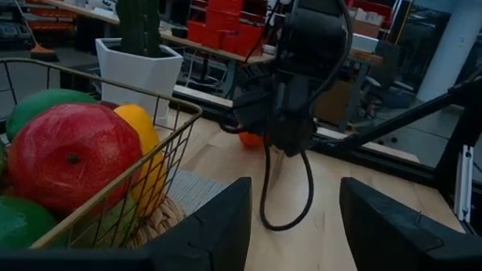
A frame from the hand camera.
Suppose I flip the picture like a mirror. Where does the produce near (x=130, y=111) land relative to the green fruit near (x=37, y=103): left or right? left
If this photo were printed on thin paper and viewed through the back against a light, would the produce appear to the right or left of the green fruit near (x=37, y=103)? left
